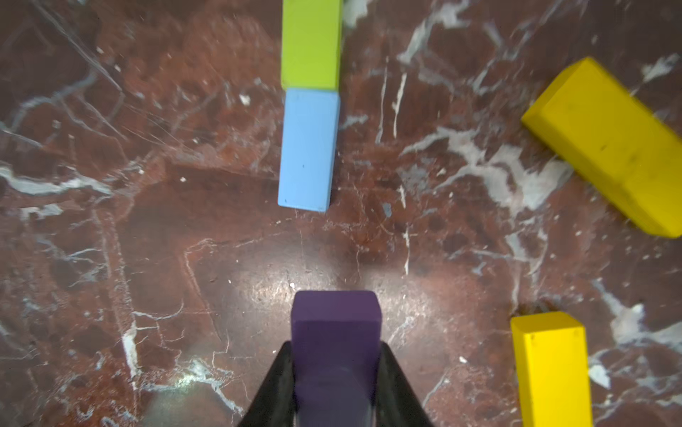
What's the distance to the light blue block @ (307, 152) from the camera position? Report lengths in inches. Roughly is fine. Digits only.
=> 5
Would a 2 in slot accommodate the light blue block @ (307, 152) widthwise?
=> yes
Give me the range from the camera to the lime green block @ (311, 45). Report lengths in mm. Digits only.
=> 124
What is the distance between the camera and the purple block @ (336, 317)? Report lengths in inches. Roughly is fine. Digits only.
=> 3
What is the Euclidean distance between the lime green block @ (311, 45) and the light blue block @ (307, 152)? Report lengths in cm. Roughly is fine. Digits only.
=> 5
